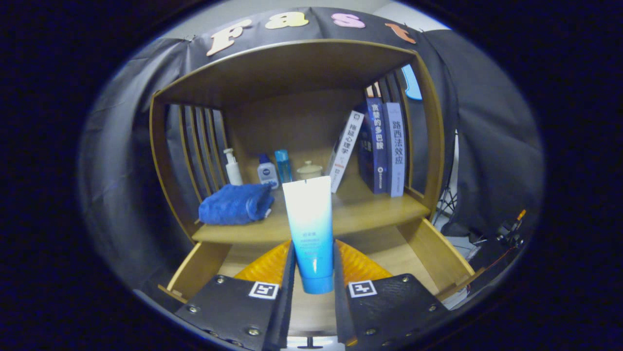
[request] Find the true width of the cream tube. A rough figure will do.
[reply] 3cm
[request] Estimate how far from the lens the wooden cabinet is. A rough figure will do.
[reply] 54cm
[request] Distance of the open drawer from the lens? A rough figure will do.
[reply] 21cm
